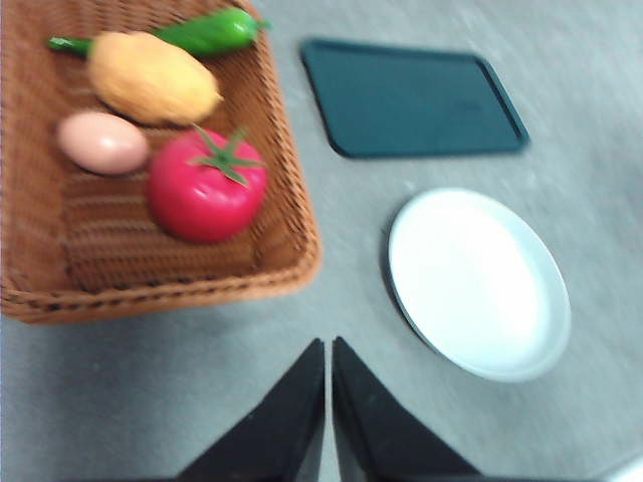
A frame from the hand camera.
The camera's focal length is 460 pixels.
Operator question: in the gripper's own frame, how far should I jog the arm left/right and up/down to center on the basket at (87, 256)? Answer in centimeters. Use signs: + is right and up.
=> (-16.8, -5.0)
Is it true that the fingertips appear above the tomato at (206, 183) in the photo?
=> No
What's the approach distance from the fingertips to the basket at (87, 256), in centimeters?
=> 18.9
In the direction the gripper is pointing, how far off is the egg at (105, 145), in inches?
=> 8.7
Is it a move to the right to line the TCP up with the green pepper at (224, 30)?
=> No
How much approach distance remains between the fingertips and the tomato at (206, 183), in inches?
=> 7.2
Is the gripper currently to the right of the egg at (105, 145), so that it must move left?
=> Yes
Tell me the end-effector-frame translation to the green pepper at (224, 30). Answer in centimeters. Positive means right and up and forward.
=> (-8.8, 10.2, 31.2)
